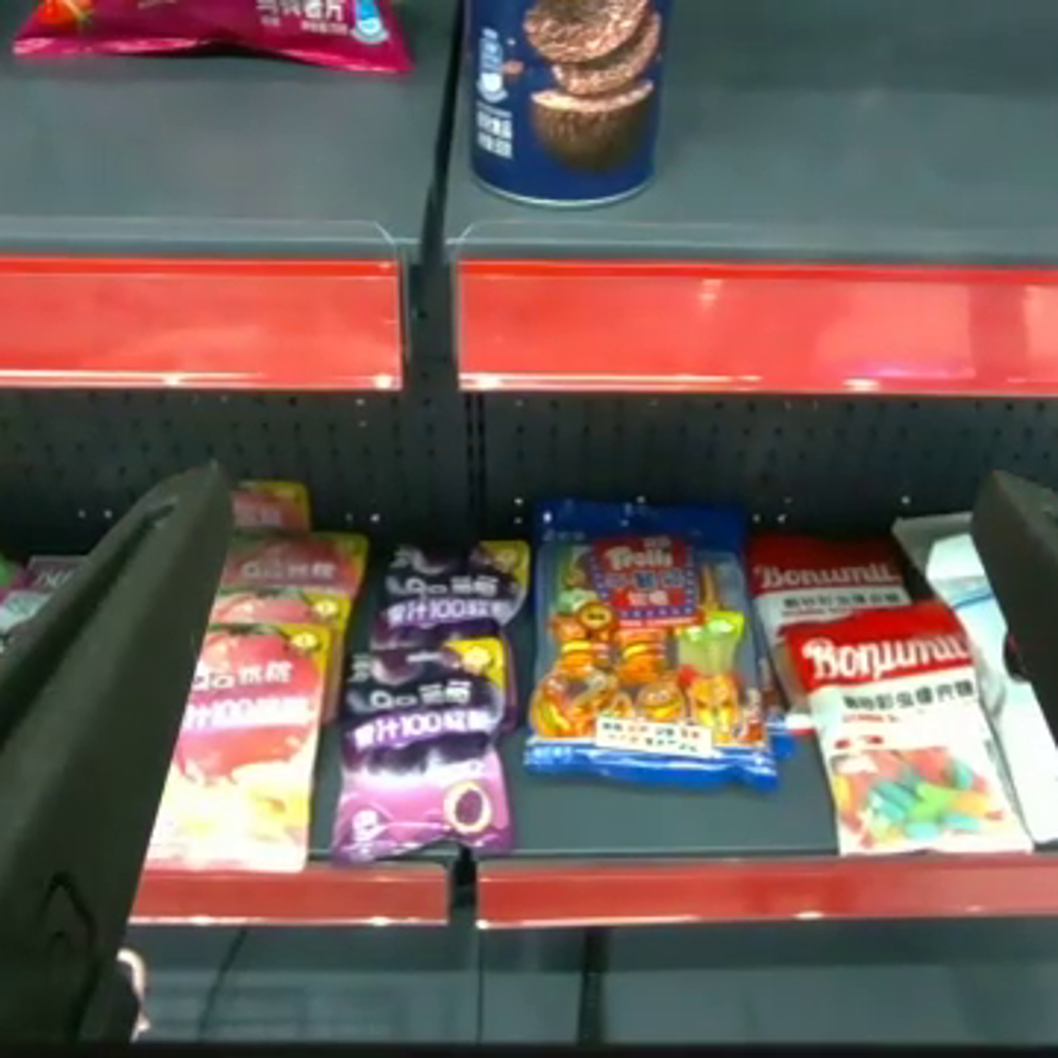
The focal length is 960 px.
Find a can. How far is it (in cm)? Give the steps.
Pixel: (568, 54)
Edge pixels: (474, 102), (659, 102)
Apparent size = 659 - 474 = 185 px
True size ~ 5.9 cm
Depth = focal length * true size / apparent size = 960 * 5.9 / 185 = 30.6 cm
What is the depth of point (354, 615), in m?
0.71
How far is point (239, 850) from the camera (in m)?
0.58
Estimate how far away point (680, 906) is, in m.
0.60
